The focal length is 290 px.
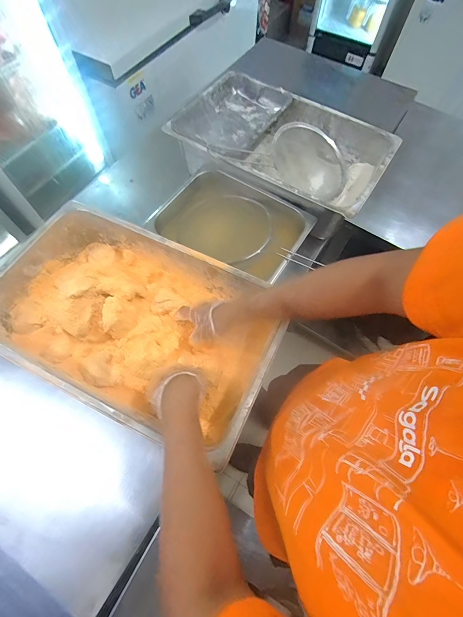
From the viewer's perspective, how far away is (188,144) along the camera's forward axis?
70.5cm

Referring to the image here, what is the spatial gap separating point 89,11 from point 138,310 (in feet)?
6.800

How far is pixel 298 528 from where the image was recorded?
27.3 cm

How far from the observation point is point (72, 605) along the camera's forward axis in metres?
0.957

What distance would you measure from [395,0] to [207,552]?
254.9cm

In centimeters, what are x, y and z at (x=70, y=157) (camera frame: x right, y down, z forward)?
(-73.6, -69.1, 132.0)

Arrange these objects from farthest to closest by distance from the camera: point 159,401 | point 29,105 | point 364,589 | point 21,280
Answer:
point 29,105
point 21,280
point 159,401
point 364,589

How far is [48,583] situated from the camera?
3.125ft

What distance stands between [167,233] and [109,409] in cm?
51.4

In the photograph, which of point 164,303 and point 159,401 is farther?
point 164,303

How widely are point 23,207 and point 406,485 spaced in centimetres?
152.3

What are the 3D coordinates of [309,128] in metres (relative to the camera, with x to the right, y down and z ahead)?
(0.215, -0.496, 0.794)

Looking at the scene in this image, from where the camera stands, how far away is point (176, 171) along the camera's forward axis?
923mm

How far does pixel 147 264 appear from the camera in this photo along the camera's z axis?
0.660 meters

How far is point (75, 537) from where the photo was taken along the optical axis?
3.576 ft

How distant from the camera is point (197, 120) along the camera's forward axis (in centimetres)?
76.7

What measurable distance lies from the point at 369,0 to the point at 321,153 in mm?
1972

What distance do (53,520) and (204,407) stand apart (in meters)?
1.017

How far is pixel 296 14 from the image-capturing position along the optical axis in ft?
6.623

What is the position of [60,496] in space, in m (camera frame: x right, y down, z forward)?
(-0.679, 0.747, 1.146)

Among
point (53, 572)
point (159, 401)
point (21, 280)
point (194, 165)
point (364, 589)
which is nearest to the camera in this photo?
point (364, 589)

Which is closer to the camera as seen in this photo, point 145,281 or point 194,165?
point 145,281

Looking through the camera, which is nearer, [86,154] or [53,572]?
[53,572]
